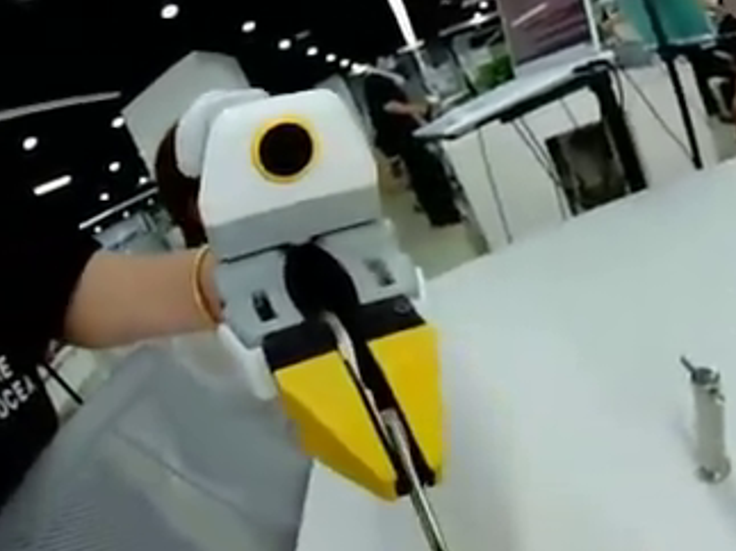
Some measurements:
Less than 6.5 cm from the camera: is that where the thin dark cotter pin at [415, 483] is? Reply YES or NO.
NO

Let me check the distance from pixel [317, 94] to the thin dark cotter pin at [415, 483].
15.1 cm

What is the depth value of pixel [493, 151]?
198.4 cm

